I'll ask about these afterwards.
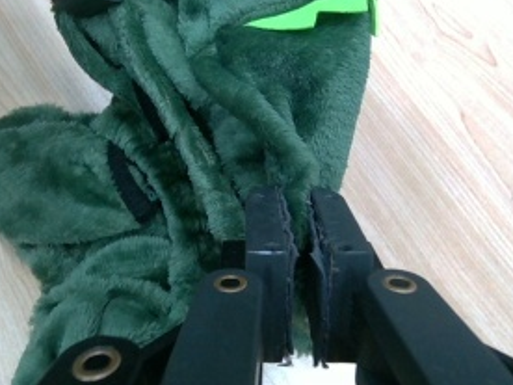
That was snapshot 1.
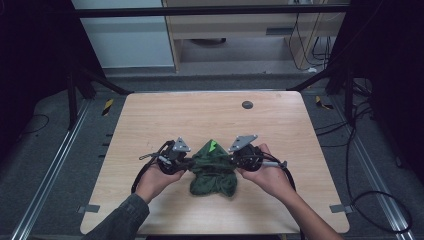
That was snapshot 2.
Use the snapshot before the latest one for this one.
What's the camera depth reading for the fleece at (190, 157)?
12.6 cm.
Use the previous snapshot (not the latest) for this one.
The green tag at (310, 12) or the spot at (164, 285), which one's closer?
The green tag at (310, 12).
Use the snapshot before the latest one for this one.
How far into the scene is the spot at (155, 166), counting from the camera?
16.6 cm.
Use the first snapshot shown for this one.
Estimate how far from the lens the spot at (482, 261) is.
20.5 cm.
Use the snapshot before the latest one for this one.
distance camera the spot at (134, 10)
14.5 cm.
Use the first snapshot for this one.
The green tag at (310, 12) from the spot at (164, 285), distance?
11.3 cm.
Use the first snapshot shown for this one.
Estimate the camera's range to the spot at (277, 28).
13.3 cm.
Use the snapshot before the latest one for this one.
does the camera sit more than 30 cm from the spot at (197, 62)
No.
